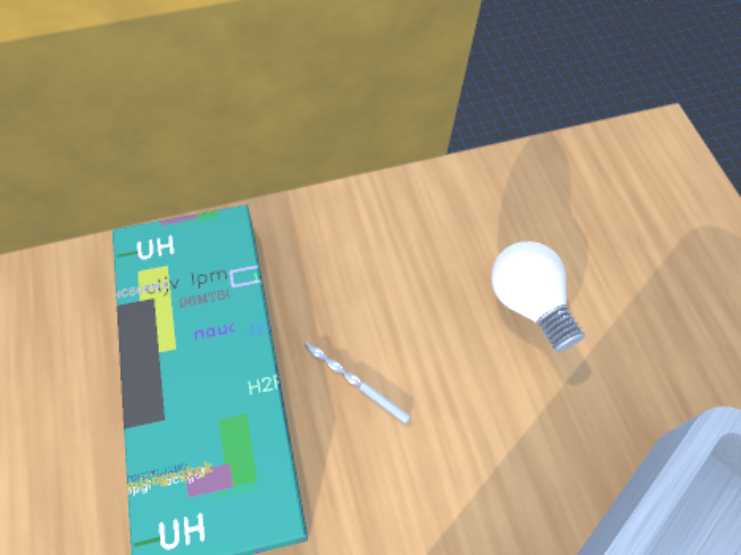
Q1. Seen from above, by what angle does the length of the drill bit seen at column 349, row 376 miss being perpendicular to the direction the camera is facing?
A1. ~37°.

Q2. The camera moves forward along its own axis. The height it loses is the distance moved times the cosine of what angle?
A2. ~26°.

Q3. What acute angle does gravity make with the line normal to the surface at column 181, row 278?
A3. ~0°.

